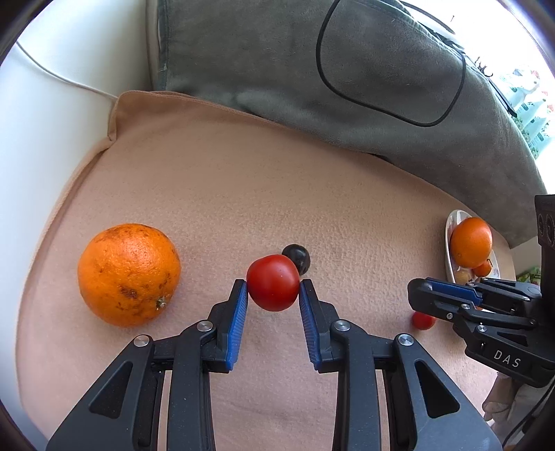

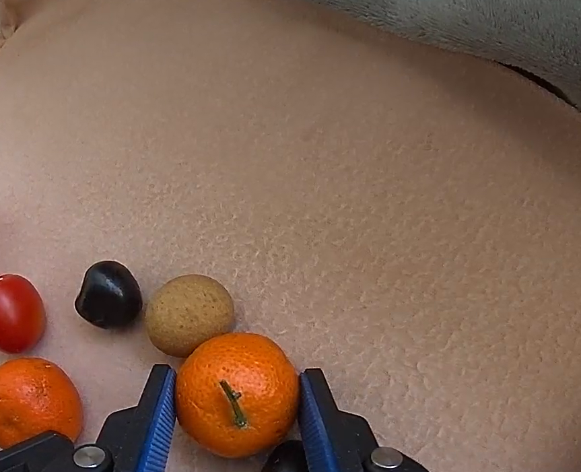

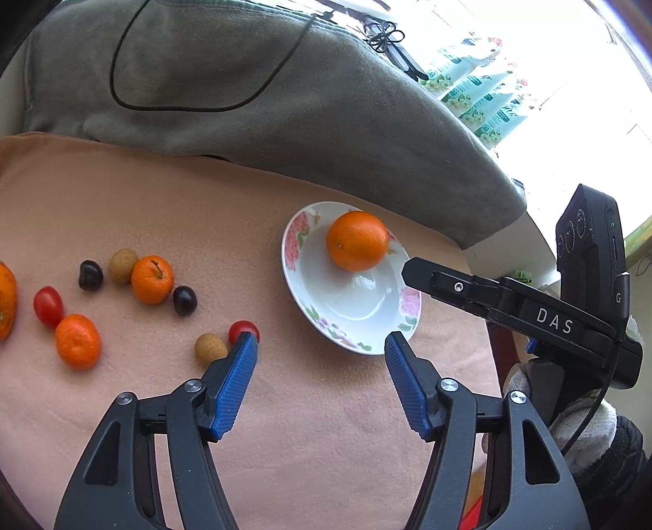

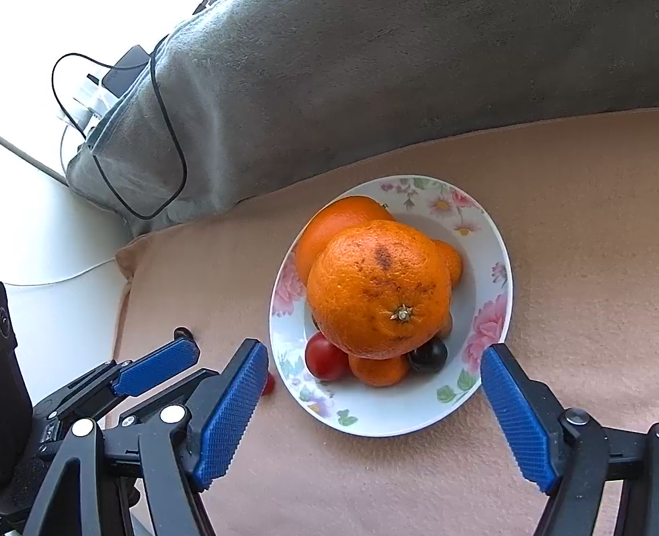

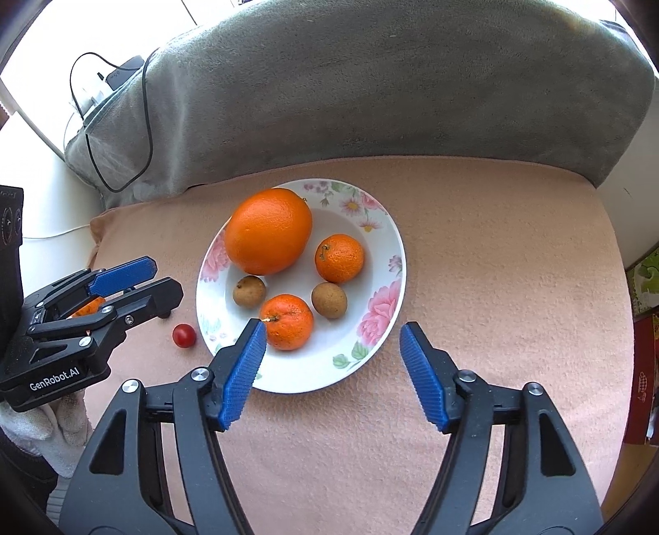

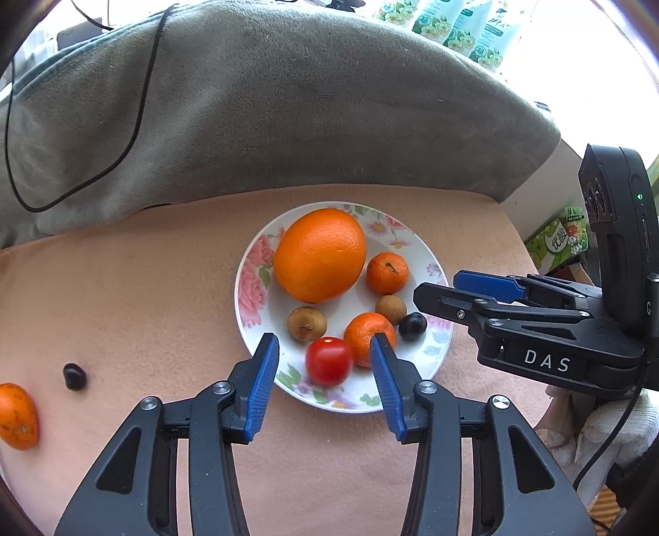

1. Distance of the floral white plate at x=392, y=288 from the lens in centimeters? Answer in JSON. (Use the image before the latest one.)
{"value_cm": 16.6}
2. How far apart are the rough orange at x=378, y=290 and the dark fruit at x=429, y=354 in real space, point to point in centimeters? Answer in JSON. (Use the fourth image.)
{"value_cm": 6.3}
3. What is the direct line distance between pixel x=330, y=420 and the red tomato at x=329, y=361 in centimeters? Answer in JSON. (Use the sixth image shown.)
{"value_cm": 5.5}
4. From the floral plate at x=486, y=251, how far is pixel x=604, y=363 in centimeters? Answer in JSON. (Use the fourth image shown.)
{"value_cm": 10.1}
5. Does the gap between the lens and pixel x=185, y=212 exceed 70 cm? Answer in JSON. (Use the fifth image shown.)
{"value": false}
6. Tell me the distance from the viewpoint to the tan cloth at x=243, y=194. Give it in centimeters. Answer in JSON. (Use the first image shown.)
{"value_cm": 19.1}
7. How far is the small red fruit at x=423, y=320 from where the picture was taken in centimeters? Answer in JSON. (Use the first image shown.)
{"value_cm": 15.3}
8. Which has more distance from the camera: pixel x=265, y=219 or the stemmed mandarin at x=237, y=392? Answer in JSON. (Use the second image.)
{"value": "pixel x=265, y=219"}
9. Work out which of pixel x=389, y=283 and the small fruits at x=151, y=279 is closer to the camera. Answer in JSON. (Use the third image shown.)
{"value": "small fruits at x=151, y=279"}
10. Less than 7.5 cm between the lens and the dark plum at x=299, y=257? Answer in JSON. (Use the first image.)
{"value": false}
